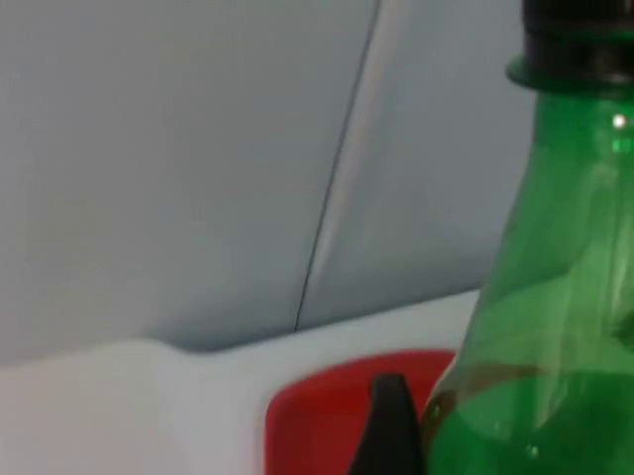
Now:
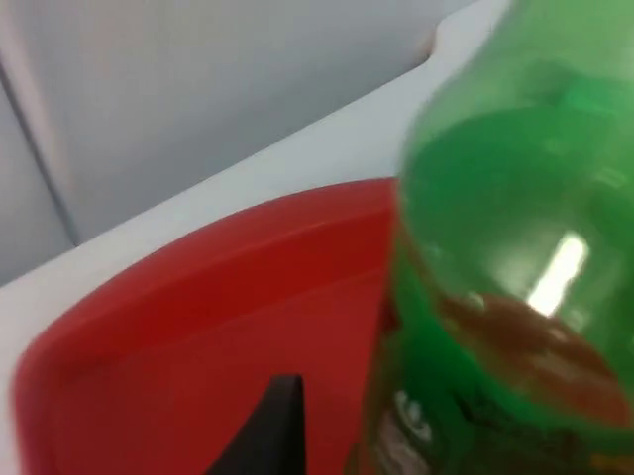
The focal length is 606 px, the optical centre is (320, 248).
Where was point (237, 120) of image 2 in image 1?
[420, 276]
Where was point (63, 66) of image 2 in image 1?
[348, 238]
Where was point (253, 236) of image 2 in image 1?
[418, 369]
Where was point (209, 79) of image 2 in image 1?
[416, 253]
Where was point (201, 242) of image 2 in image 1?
[389, 363]
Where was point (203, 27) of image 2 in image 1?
[426, 229]
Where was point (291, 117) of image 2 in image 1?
[453, 280]
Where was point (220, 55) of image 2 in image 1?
[428, 243]
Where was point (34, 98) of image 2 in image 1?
[327, 249]
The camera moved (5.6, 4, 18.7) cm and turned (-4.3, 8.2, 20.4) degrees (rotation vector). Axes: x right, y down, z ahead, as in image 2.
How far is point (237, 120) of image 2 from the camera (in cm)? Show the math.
Same point in image 1: (420, 276)
Lens distortion: small
Corrected for the turn = (420, 276) rotated by (4.3, -8.2, -20.4) degrees = (330, 210)
Shift in x = 330 − 237 = 93 px
Pixels from centre = 330 − 320 = 10 px
Depth = (focal length × move right − pixels from centre × move ahead) / shift = (606 × 5.6 − 10 × 18.7) / 93 = (3393.6 − 187) / 93 = 3206.6 / 93 = 34.5 cm
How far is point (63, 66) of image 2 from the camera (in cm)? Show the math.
Same point in image 1: (348, 238)
Lens distortion: small
Corrected for the turn = (348, 238) rotated by (4.3, -8.2, -20.4) degrees = (249, 199)
Shift in x = 249 − 63 = 186 px
Pixels from centre = 249 − 320 = -71 px
Depth = (focal length × move right − pixels from centre × move ahead) / shift = (606 × 5.6 − (-71) × 18.7) / 186 = (3393.6 − (-1327.7)) / 186 = 4721.3 / 186 = 25.4 cm
